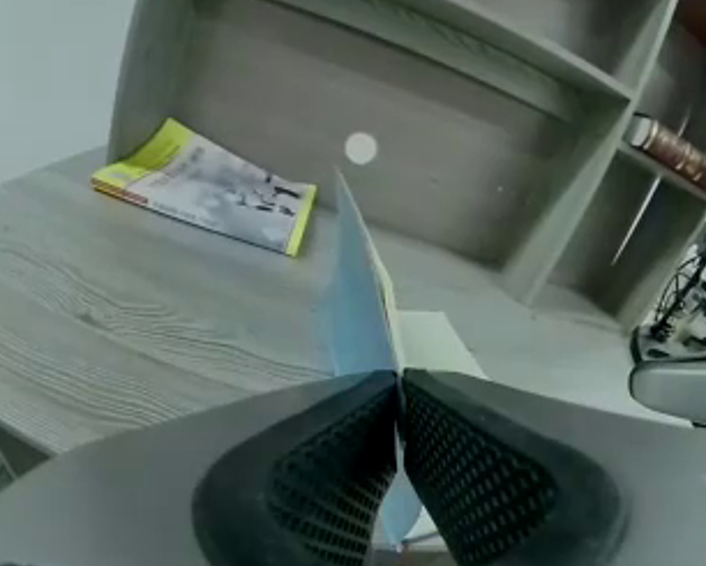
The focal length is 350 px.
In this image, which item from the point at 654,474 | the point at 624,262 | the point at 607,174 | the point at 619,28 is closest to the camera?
the point at 654,474

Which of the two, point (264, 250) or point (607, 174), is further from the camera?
point (607, 174)

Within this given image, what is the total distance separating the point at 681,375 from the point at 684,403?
0.050 feet

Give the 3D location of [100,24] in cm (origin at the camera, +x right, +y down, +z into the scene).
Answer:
(-46.2, -41.1, 43.6)

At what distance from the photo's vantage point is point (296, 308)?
34.4cm

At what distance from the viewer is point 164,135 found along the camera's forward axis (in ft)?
1.562

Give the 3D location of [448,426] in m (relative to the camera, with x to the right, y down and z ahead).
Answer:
(0.025, 0.040, 0.093)

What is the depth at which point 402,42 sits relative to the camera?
0.404m

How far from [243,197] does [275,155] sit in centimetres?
11.6

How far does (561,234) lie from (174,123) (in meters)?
0.612

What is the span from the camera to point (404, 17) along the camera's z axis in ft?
1.247

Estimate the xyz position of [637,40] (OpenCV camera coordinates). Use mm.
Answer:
(392, -315, 303)

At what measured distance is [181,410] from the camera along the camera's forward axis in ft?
0.726

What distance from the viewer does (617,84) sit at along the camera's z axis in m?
0.310

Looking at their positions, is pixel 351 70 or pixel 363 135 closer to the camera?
pixel 351 70

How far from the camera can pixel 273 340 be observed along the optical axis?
0.301 metres

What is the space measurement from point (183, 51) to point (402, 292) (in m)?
0.475

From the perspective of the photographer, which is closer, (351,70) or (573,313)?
(351,70)

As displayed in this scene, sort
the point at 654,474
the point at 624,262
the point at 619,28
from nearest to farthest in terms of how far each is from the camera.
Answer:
1. the point at 654,474
2. the point at 619,28
3. the point at 624,262

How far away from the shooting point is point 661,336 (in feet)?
1.659

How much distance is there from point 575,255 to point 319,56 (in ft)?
1.955

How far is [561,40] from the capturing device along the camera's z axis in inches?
15.33

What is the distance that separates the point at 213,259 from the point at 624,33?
2.085ft
